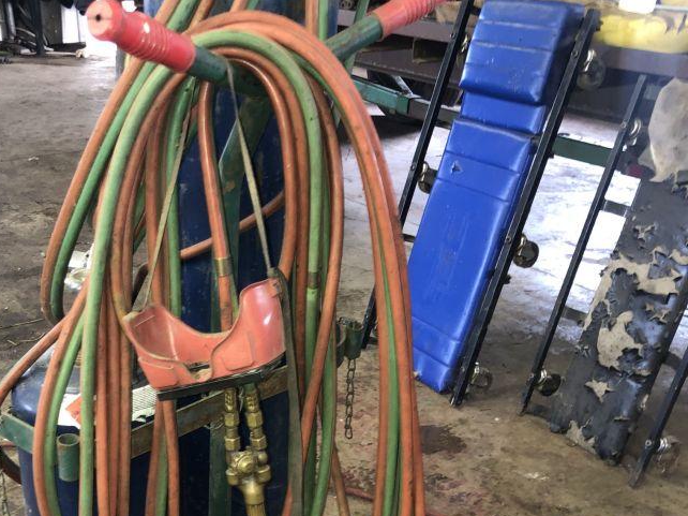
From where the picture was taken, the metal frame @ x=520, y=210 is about 2.64 m away.
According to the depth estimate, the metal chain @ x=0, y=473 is 1.48 m from the camera.
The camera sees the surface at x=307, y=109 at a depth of 1.29 m.
